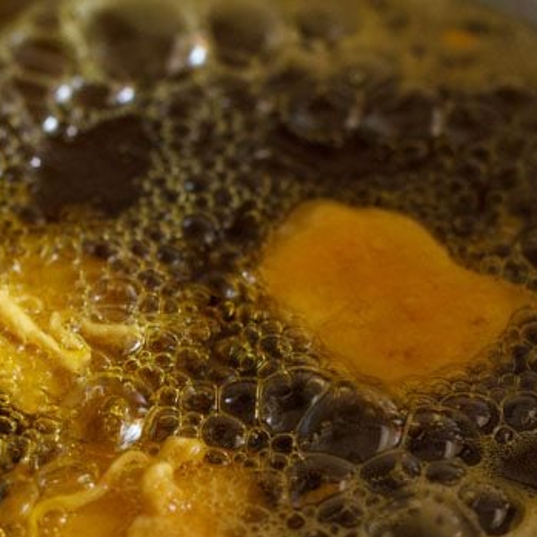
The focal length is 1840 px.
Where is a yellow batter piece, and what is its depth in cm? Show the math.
Position in the image: (383, 294)
Endpoints: (266, 248), (497, 337)
Size in the image = √((497 − 266)² + (337 − 248)²) = 248 px
Real size ≈ 5.2 cm
Depth = focal length × real size / size in the image = 1840 × 5.2 / 248 = 38.6 cm
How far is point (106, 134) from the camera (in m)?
0.432
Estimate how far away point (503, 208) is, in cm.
41.2
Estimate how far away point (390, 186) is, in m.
0.417
